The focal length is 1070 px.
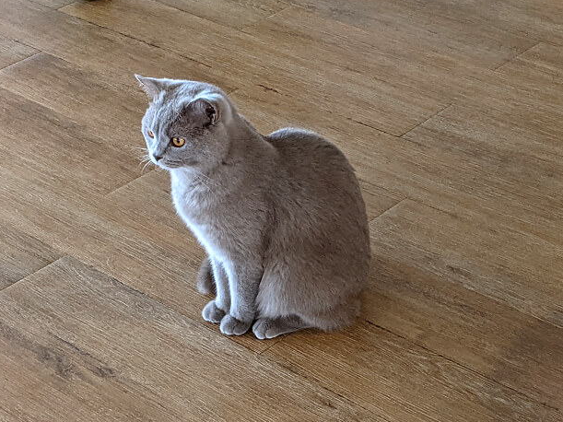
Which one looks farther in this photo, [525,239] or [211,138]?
[525,239]

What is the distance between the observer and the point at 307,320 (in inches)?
59.1

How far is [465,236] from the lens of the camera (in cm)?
170

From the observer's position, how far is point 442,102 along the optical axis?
81.0 inches

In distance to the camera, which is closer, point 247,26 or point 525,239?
point 525,239

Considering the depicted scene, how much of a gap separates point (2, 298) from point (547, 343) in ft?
2.66

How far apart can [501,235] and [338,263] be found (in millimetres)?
352

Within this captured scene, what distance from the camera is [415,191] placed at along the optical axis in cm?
182

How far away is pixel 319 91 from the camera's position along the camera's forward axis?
83.4 inches

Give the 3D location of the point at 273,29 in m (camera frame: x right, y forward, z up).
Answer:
(-0.02, 2.35, 0.40)

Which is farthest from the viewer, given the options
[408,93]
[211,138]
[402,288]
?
[408,93]

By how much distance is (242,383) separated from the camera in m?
1.46

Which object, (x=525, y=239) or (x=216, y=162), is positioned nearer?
(x=216, y=162)

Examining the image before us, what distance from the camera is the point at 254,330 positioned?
4.98ft

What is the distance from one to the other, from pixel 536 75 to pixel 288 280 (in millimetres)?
908

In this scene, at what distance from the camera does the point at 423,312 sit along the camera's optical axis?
1556mm

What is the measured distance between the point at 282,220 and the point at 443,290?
31 centimetres

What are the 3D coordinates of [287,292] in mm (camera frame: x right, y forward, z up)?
(9, 1460, -111)

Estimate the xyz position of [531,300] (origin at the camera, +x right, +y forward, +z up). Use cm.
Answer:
(36, 156, -13)

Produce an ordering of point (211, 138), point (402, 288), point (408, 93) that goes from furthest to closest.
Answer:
point (408, 93), point (402, 288), point (211, 138)

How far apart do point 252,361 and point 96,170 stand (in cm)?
60

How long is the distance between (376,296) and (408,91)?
0.63m

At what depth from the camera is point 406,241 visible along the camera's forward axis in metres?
1.70
